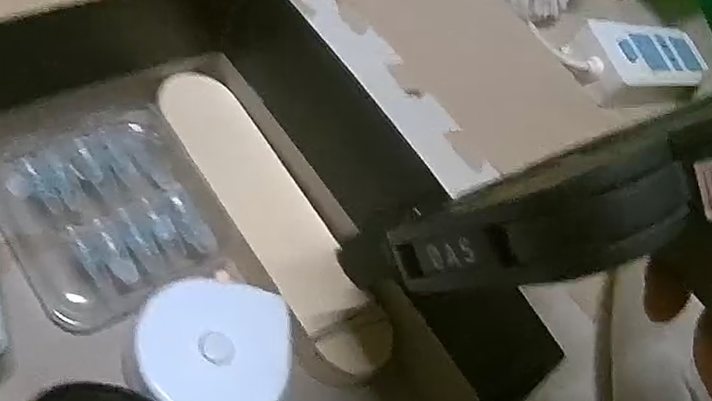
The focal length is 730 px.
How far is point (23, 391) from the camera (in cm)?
21.7
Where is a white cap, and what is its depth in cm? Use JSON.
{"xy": [210, 344], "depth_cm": 23.0}
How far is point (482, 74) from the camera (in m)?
0.405
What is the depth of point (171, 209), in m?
0.256
